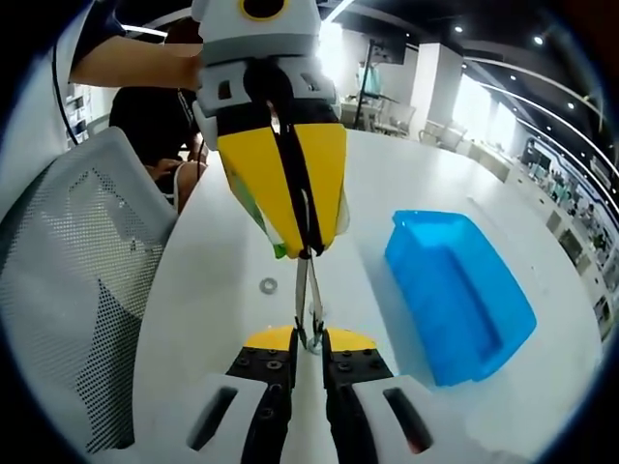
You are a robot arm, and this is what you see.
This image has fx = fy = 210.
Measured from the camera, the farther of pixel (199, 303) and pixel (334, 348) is pixel (199, 303).
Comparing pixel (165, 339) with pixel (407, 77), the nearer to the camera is pixel (165, 339).
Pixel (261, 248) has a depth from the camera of 20 cm.
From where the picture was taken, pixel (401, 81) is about 278 cm away.
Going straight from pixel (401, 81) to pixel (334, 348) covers 436 cm.
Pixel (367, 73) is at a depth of 135 cm.
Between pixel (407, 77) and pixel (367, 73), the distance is 250 cm.
